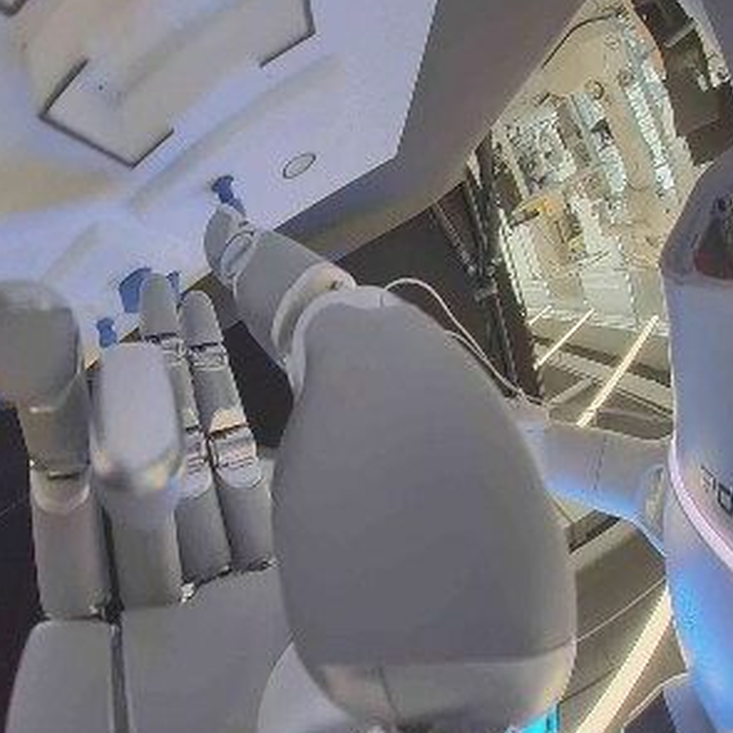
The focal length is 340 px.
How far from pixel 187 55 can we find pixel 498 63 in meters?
0.232

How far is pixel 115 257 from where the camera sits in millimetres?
147

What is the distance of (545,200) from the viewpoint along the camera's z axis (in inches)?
112.57

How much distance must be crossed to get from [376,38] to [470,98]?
0.160m

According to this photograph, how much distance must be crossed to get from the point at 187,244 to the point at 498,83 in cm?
26.6

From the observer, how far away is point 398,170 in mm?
329

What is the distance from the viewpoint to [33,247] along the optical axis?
0.308 feet

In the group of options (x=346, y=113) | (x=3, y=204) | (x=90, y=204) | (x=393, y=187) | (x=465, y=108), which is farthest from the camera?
(x=393, y=187)

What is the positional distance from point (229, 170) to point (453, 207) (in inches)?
28.29

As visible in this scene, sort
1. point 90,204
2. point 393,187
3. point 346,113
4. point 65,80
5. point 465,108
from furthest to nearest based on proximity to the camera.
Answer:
point 393,187 > point 465,108 > point 346,113 > point 90,204 > point 65,80

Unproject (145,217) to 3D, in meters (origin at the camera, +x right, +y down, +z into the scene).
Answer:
(-0.107, -0.061, 0.136)

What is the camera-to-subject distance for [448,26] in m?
0.138

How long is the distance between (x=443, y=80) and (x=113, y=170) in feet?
0.653

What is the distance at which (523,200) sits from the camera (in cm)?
284.0

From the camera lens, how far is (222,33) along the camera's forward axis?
64mm

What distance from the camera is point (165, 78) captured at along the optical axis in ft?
0.210

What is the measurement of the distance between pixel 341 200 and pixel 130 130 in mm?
266

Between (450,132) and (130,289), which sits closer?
(130,289)

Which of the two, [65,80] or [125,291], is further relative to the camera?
[125,291]

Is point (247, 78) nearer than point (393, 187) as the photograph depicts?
Yes

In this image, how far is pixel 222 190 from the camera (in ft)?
0.495

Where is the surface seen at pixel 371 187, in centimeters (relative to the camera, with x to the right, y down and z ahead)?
(0.9, -14.9, 33.7)

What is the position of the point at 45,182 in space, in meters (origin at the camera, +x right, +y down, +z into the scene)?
(-0.109, -0.054, 0.075)
